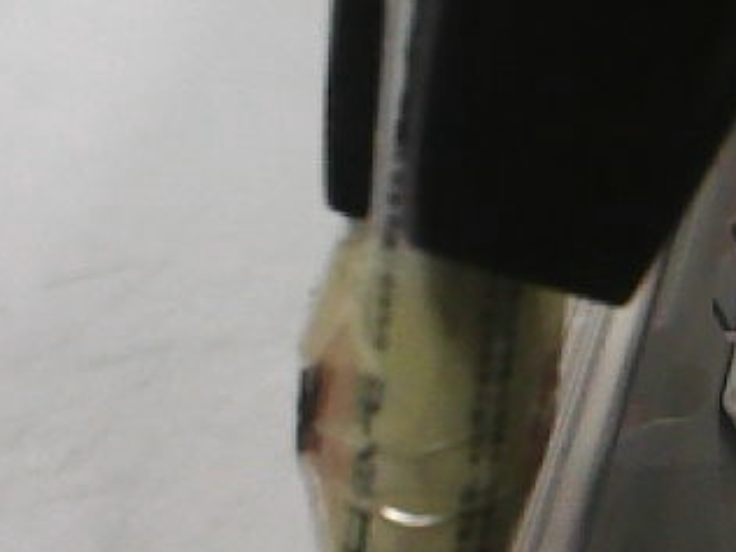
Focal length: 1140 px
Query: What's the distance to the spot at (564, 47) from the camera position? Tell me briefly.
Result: From where the picture was taken, the spot at (564, 47) is about 8.8 centimeters away.
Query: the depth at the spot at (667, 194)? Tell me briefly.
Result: In this image, the depth of the spot at (667, 194) is roughly 9.4 centimeters.
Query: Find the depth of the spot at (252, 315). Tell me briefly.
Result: The range from the camera to the spot at (252, 315) is 25.1 centimeters.
